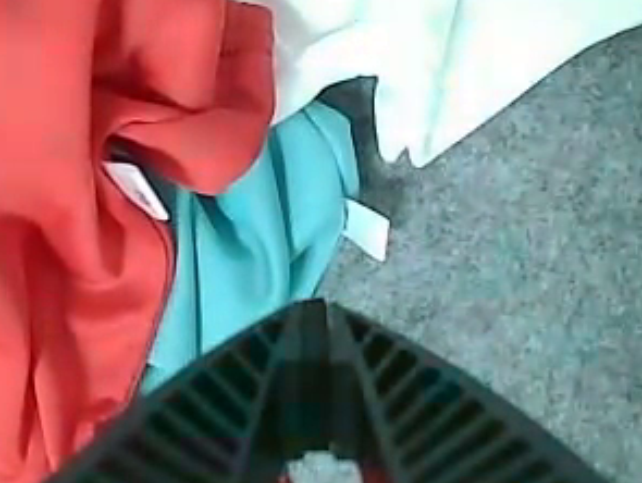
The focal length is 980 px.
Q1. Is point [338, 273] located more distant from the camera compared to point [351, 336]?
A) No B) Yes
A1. B) Yes

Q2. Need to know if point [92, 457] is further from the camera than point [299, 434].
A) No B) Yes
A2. A) No

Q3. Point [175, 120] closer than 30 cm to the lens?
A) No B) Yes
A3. B) Yes

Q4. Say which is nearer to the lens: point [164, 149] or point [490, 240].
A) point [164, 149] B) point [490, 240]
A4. A) point [164, 149]

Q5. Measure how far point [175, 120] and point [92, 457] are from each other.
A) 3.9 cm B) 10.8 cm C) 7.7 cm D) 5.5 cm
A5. B) 10.8 cm

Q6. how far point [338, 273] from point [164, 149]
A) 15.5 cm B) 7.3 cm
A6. B) 7.3 cm

